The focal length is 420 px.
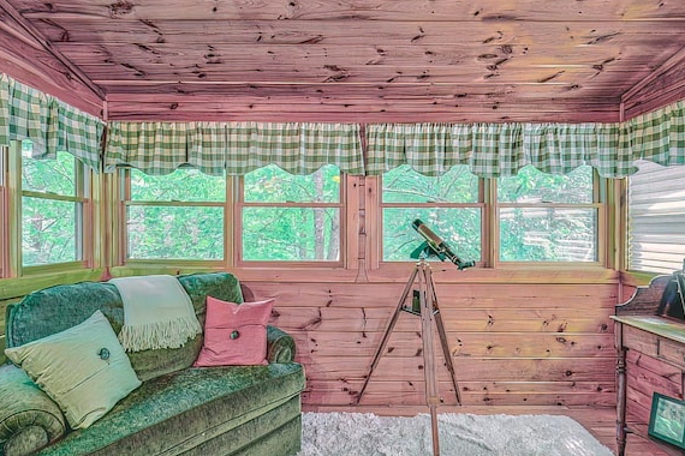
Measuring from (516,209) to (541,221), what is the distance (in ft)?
0.69

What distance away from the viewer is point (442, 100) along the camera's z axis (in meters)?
2.96

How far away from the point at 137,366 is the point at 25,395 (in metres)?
0.58

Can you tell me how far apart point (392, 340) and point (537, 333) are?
3.47 feet

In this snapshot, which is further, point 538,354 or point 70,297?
point 538,354

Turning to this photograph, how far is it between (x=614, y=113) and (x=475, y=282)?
1.58 meters

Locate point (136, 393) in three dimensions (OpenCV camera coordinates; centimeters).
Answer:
(-98, 79, 202)

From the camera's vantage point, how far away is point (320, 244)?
3.13 meters

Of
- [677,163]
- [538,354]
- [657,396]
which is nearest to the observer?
[657,396]

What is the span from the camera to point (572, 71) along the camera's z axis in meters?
2.63

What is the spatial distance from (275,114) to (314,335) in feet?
5.31

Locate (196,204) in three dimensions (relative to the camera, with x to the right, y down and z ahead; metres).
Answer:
(-1.08, -0.17, 3.15)

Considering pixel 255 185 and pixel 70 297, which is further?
pixel 255 185

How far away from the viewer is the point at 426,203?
308cm

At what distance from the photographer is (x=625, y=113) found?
2925mm

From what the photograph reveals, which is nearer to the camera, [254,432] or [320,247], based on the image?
[254,432]

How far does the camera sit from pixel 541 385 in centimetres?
296

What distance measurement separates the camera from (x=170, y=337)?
2346 mm

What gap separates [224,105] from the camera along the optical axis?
3.05 metres

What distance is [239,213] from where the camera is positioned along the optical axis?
314 centimetres

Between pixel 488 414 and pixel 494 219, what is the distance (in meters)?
1.37

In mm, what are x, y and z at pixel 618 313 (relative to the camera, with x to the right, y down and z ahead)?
(1543, 480, 2269)

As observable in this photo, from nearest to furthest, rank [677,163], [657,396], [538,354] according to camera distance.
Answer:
[657,396], [677,163], [538,354]
